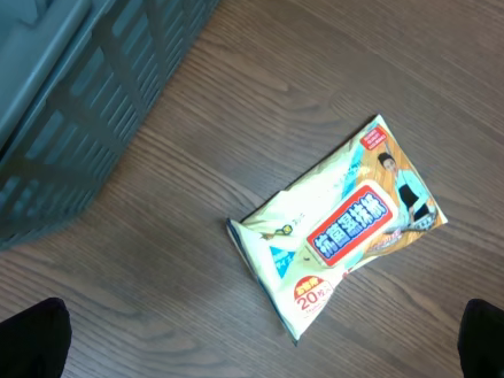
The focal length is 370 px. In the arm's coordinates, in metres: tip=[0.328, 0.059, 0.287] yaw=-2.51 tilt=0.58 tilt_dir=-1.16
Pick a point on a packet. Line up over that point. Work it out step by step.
Packet: at (357, 209)
Going straight down, the gripper lands at: (215, 250)
Error right in the image ~ 0.137 m
Error up in the image ~ 0.043 m
Image right, in the arm's axes = (cos(yaw), sin(yaw)) = (cos(-2.51), sin(-2.51)) = (-0.807, -0.590)
Image up, in the arm's axes = (-sin(yaw), cos(yaw)) = (0.590, -0.807)
Move = error right * image right + error up * image up = 0.137 * (-0.807, -0.590) + 0.043 * (0.590, -0.807) = (-0.085, -0.116) m
New position = tip + move = (0.328, 0.059) + (-0.085, -0.116) = (0.243, -0.057) m
Length of the move = sqrt((-0.085)**2 + (-0.116)**2) = 0.144 m
Lined up before the move (within 0.02 m)? 0.144 >= 0.02, so no
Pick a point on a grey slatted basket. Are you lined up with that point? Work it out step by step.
Grey slatted basket: at (10, 174)
Going straight down, the gripper lands at: (215, 250)
Error right in the image ~ -0.097 m
Error up in the image ~ 0.045 m
Image right, in the arm's axes = (cos(yaw), sin(yaw)) = (cos(-2.51), sin(-2.51)) = (-0.807, -0.590)
Image up, in the arm's axes = (-sin(yaw), cos(yaw)) = (0.590, -0.807)
Move = error right * image right + error up * image up = -0.097 * (-0.807, -0.590) + 0.045 * (0.590, -0.807) = (0.105, 0.021) m
New position = tip + move = (0.328, 0.059) + (0.105, 0.021) = (0.433, 0.080) m
Length of the move = sqrt(0.105**2 + 0.021**2) = 0.107 m
Lined up (within 0.02 m)? 0.107 >= 0.02, so no
